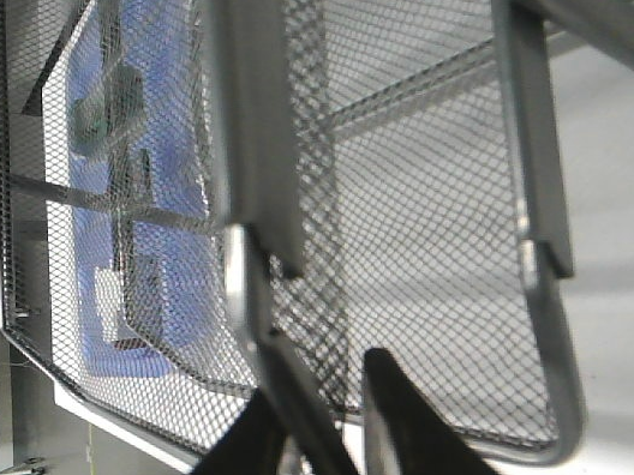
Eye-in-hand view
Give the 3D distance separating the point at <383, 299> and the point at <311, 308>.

about 169 mm

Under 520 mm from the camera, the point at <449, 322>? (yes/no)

yes

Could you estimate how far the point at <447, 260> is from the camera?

about 223 mm

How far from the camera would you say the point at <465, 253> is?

about 215 mm

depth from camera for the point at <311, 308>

about 92 mm

